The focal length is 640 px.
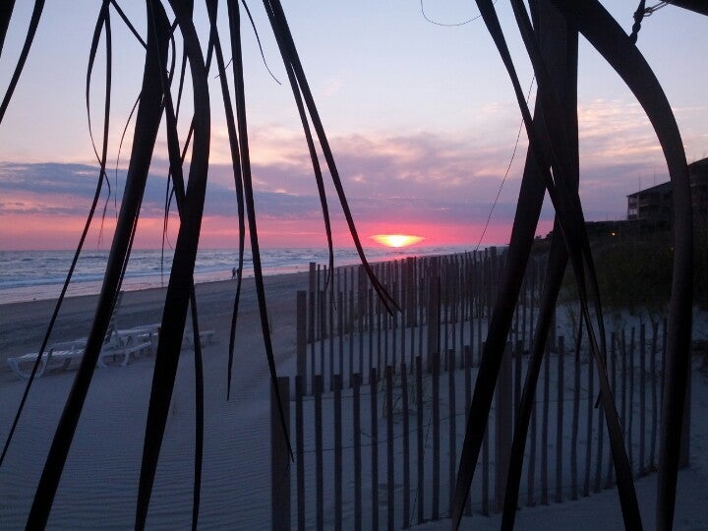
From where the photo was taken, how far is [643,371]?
536 centimetres

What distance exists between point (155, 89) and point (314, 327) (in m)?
8.14

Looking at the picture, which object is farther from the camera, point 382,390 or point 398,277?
point 398,277

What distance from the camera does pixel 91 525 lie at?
5168 mm

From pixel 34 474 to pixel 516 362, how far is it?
4.85 meters

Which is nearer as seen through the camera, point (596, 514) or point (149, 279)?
point (596, 514)

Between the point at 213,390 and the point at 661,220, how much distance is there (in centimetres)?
1911

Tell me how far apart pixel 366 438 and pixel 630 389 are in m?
2.51

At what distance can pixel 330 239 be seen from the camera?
820mm

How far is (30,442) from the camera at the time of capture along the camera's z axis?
726cm

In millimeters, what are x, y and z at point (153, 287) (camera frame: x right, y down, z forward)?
(-9602, 1062, 30578)

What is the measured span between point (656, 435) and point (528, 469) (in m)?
1.62

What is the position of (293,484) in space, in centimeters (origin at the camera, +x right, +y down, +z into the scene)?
(-53, 192, 559)

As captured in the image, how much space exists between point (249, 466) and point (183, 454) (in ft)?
2.66

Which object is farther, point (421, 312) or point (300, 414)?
point (421, 312)

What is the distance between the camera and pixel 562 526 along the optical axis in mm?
4496

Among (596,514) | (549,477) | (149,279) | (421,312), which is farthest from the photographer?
(149,279)

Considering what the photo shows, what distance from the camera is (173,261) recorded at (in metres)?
0.59

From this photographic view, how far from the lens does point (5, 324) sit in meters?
17.9

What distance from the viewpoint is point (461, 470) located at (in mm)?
743

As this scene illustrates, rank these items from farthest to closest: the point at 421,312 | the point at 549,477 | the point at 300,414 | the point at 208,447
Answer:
the point at 421,312
the point at 208,447
the point at 549,477
the point at 300,414

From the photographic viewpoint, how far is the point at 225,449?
661cm

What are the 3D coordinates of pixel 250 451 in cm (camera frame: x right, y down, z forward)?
(-106, 191, 653)
